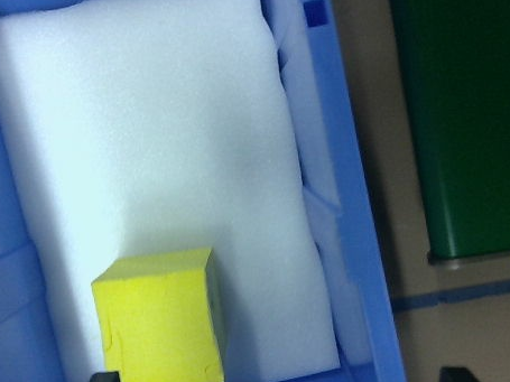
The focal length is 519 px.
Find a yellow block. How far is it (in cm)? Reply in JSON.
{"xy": [161, 320], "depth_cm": 26.1}
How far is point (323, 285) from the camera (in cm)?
31.8
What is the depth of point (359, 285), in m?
0.213
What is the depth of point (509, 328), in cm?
35.5
